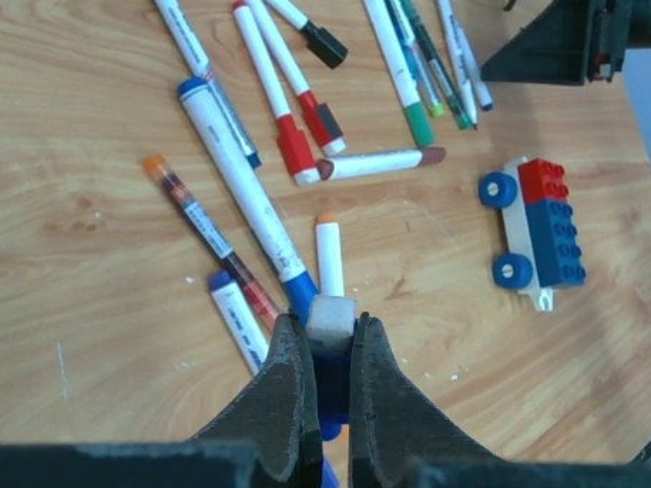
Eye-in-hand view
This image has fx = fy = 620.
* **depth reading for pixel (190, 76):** 13 inches
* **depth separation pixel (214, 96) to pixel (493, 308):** 5 inches
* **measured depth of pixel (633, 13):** 17 inches
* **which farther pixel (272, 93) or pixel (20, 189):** pixel (272, 93)
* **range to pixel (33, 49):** 11 inches
